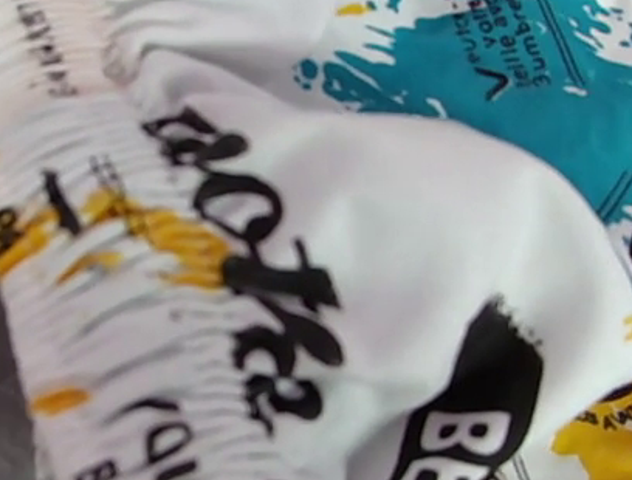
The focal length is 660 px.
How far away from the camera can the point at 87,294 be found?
2.63 inches

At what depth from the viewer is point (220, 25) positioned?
0.12m

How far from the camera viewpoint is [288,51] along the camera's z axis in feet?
0.43

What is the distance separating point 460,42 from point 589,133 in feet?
0.13

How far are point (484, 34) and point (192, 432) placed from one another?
12.3cm

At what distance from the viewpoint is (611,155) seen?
14.9 centimetres

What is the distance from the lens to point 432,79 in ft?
0.47

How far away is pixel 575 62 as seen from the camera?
15.2 centimetres

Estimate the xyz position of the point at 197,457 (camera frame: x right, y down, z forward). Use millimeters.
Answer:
(-12, 22, 63)

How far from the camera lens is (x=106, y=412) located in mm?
63

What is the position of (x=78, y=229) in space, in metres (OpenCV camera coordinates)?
(-0.026, -0.001, 0.069)

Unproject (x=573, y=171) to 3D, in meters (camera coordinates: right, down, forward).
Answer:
(0.062, -0.018, 0.146)

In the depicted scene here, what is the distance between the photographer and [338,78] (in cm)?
13.8

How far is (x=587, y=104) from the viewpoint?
5.93 inches
